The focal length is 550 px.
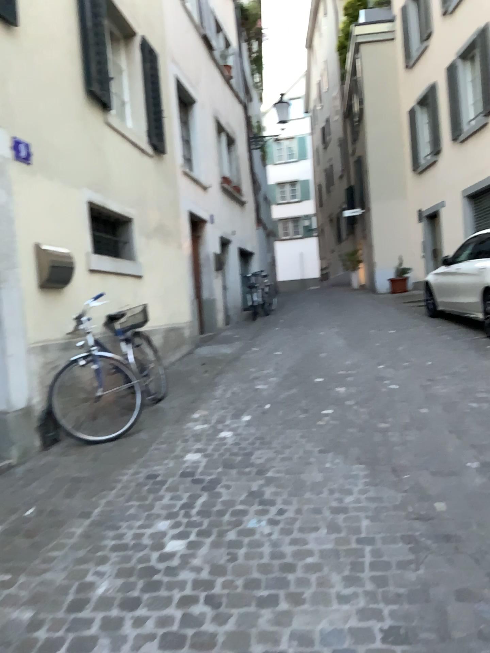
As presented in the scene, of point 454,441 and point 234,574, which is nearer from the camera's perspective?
point 234,574

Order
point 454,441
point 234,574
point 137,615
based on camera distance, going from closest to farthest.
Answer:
1. point 137,615
2. point 234,574
3. point 454,441

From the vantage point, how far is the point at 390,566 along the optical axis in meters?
2.21

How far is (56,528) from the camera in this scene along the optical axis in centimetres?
276

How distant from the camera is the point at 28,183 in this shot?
13.0ft

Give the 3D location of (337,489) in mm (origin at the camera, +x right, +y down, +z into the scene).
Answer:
(499, 915, 2936)

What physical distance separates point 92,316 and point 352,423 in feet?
7.25

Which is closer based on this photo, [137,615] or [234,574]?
[137,615]

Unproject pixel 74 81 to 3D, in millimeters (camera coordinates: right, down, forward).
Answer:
(-1441, -2018, 4641)

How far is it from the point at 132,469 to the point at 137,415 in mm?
1046

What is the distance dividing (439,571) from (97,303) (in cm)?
330

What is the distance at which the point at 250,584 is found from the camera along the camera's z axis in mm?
2164

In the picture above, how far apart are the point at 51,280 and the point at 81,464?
139cm

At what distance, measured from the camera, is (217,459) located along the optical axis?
3.50m

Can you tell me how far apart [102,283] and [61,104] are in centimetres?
152

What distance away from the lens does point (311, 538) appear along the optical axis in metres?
2.47

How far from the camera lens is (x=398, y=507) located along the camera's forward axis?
2.69 m

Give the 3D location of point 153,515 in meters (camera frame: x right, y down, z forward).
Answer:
(-0.47, 1.01, 2.81)

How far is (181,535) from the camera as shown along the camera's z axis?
2578 millimetres

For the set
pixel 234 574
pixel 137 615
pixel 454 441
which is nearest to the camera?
pixel 137 615

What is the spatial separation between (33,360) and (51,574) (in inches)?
74.1

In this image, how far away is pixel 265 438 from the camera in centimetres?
382
